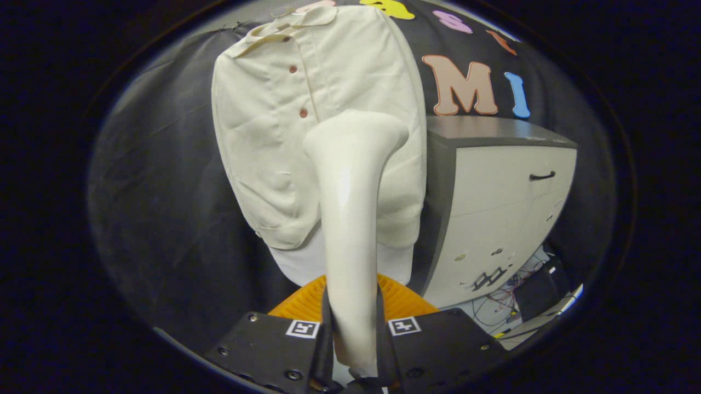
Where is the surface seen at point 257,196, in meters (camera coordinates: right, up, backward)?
(-0.091, 0.009, -0.151)

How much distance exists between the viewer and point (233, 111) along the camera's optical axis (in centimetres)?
11.2

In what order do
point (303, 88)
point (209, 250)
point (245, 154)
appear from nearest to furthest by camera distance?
point (303, 88) → point (245, 154) → point (209, 250)

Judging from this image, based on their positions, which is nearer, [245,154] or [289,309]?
[289,309]

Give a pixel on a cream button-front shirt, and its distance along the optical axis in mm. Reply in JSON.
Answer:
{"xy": [274, 126], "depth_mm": 117}

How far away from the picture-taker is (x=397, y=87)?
10.4cm

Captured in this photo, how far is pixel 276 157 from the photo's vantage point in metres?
0.131

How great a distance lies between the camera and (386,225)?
0.152 m

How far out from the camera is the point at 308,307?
0.082 meters

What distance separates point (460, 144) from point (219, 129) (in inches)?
8.16

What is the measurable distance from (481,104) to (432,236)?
306 millimetres

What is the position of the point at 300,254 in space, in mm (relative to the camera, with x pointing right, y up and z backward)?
(-56, -60, -174)

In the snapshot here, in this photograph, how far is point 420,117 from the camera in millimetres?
116

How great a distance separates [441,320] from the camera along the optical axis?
0.182 feet

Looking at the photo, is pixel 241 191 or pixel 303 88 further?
pixel 241 191

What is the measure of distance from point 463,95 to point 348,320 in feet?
1.249

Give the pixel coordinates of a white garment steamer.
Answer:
(350, 219)

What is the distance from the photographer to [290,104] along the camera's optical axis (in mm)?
108

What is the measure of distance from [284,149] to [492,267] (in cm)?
33.2
